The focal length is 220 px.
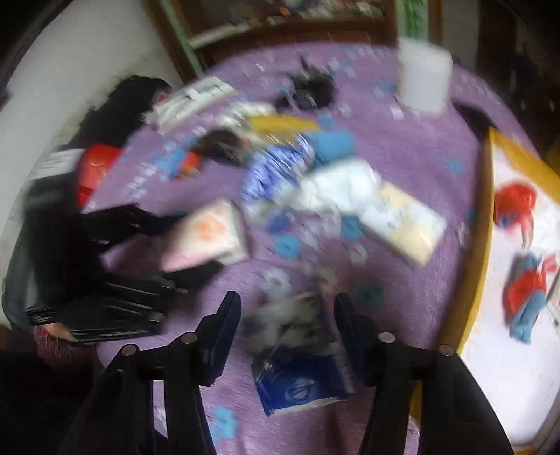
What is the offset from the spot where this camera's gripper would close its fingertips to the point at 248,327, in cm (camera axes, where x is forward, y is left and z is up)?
(2.1, 2.9, -2.8)

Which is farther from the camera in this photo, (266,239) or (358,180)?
(266,239)

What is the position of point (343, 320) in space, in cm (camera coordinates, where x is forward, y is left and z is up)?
(9.7, -2.8, -3.8)

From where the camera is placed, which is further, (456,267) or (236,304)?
(456,267)

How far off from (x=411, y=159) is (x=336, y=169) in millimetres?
106

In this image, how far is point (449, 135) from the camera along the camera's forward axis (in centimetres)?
20.8

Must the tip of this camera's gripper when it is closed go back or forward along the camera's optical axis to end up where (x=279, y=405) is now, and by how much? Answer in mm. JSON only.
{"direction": "back", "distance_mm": 29}

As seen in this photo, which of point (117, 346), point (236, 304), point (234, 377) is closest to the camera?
point (236, 304)

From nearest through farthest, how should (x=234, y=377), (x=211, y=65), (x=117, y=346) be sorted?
(x=234, y=377), (x=117, y=346), (x=211, y=65)

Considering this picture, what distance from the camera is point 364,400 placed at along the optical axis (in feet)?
0.366

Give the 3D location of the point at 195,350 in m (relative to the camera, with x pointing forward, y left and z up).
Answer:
(0.070, 0.035, -0.042)

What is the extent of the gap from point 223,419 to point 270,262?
0.455ft

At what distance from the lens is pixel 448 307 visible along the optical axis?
0.128m

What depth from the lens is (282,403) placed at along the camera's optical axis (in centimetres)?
10.0

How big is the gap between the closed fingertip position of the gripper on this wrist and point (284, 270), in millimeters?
46

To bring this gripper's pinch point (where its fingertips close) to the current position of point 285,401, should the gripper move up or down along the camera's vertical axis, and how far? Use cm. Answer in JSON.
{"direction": "down", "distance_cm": 5.7}

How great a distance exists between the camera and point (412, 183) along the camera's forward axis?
0.609 ft

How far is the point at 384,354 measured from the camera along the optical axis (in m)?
0.068

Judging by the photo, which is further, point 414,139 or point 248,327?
point 414,139

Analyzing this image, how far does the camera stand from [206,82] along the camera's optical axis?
0.456 metres

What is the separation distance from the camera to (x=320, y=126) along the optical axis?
9.95 inches

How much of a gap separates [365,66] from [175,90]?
1.123 m

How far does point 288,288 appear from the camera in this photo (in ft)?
0.544

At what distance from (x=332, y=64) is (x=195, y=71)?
4.704 feet

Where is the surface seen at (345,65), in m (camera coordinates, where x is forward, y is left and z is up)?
(0.358, -0.138, 0.400)

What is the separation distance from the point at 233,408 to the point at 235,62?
2.747 ft

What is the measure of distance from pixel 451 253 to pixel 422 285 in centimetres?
4.3
